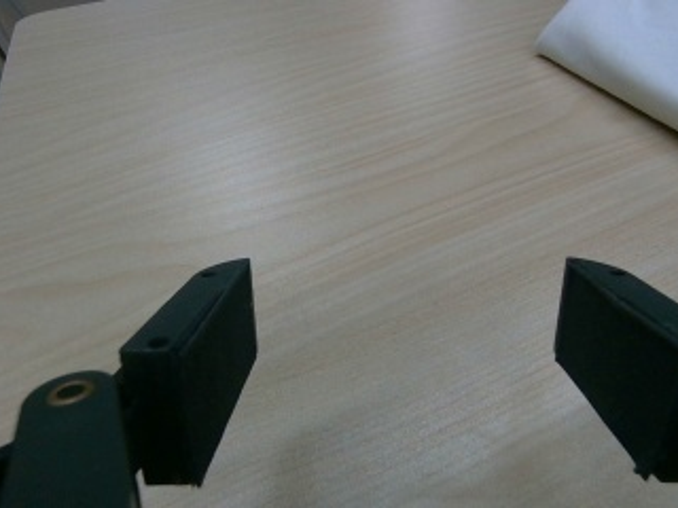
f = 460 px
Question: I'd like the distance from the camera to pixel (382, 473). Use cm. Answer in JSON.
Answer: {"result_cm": 10.9}

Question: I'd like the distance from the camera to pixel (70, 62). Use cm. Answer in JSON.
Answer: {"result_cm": 31.3}

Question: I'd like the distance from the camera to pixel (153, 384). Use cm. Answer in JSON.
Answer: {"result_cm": 6.8}

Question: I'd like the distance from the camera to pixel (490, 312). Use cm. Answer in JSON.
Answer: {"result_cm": 13.9}

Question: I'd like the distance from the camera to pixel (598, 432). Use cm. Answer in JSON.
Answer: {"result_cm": 11.0}

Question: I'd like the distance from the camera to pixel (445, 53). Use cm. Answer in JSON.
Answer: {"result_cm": 27.4}

